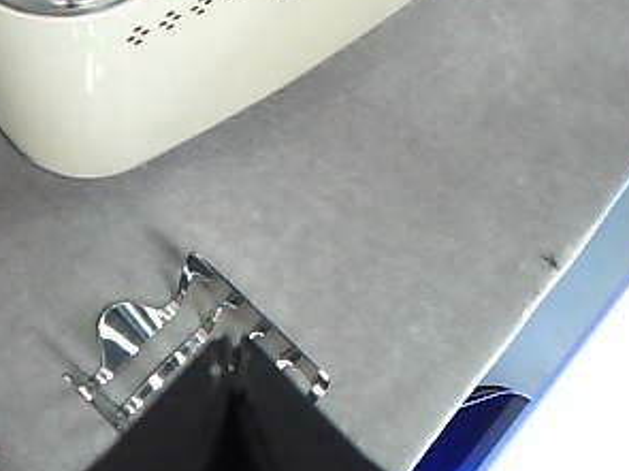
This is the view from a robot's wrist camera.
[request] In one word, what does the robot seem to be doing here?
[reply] Grasping
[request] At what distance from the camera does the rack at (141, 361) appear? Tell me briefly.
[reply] Relative to the camera, the rack at (141, 361) sits at a depth of 45.1 cm.
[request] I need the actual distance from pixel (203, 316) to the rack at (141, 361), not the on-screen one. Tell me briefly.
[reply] Measured in 3D, the distance from pixel (203, 316) to the rack at (141, 361) is 3.6 cm.
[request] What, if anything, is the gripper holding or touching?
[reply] The gripper is right over the shiny metal rack, but it isn't clear whether it is touching it.
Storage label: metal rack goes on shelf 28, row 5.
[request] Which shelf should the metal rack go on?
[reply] Shelf 28
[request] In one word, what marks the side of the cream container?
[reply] Dots
